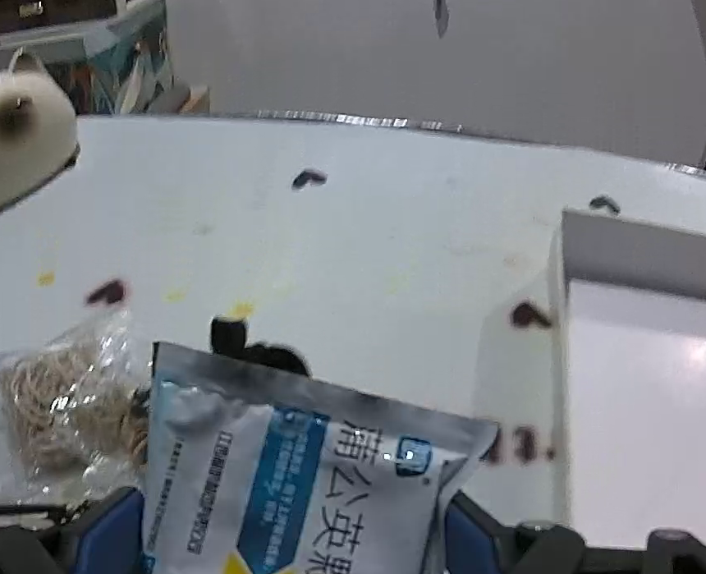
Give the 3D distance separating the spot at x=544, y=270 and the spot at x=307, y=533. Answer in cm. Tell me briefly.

About 35.2 cm, straight-line.

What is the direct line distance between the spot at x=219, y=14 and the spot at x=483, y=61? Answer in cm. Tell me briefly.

Straight line: 53.2 cm.

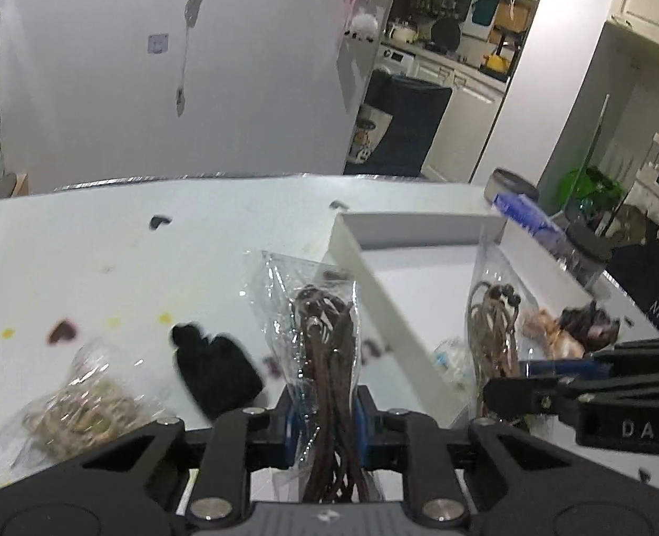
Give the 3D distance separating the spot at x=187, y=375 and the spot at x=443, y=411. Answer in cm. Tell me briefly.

About 20.8 cm, straight-line.

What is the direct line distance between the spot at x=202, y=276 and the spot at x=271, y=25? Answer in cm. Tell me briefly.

Straight line: 90.9 cm.

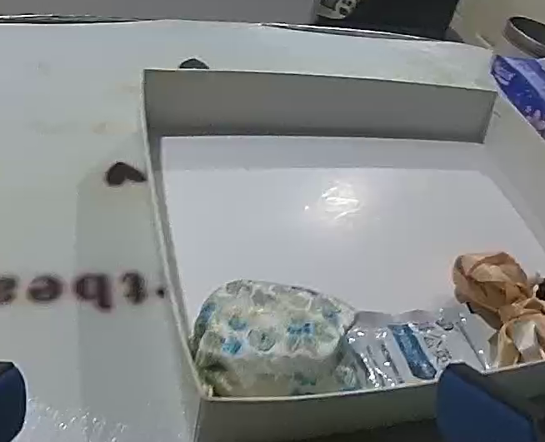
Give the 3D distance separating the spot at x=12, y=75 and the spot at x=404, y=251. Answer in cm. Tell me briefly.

About 35.0 cm, straight-line.

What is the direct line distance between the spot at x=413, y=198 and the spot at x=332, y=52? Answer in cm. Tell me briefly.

Straight line: 23.0 cm.

